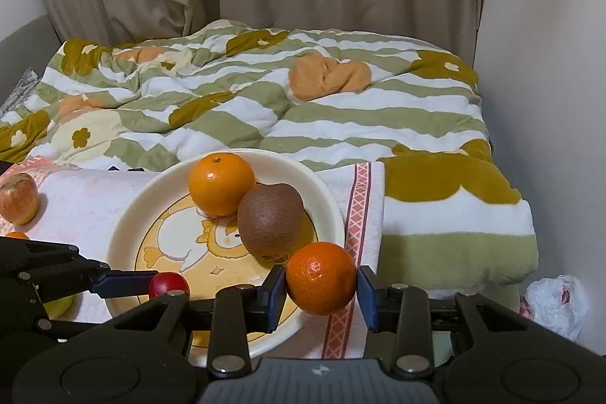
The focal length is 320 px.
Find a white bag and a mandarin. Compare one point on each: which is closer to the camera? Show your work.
White bag: pixel (555, 303), depth ≈ 43.5 cm
Mandarin: pixel (321, 278), depth ≈ 12.5 cm
Depths: 12.5 < 43.5
Closer: mandarin
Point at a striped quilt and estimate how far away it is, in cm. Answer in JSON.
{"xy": [273, 99], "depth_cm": 70.1}
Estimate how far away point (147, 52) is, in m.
0.947
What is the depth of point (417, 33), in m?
1.158
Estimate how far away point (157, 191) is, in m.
0.271
